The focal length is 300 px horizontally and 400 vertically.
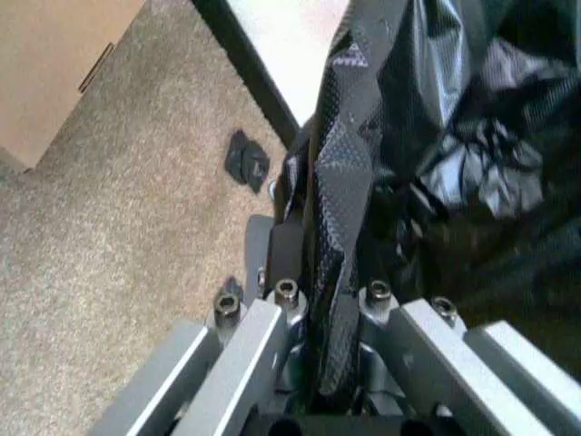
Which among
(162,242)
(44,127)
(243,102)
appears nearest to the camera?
(44,127)

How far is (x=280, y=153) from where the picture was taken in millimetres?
541

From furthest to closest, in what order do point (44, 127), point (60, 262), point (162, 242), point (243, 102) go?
point (243, 102) > point (162, 242) > point (60, 262) > point (44, 127)

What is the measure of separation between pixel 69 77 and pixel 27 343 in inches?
7.70

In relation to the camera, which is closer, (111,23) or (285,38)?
(111,23)

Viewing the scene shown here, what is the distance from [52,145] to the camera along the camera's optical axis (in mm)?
296

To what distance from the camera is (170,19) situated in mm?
383

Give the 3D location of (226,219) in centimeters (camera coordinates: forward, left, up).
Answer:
(45.7, 9.6, 0.2)

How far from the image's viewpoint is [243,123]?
0.478 m

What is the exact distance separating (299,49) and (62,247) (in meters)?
0.332

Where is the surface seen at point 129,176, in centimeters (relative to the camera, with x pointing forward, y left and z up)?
(35.0, 19.0, 4.0)

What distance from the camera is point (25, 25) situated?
0.236 m

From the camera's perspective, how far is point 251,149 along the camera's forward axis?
1.598 ft

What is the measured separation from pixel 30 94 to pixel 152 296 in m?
0.205

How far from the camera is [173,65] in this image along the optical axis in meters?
0.388

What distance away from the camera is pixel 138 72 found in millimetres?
355

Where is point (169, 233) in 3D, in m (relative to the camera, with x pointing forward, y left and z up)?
(0.389, 0.158, -0.013)

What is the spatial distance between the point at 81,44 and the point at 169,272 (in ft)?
0.705

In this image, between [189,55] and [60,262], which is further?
[189,55]

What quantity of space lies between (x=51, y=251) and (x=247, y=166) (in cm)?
26.9

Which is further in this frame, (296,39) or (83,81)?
(296,39)

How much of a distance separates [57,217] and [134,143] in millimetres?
101

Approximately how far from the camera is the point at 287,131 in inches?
20.69
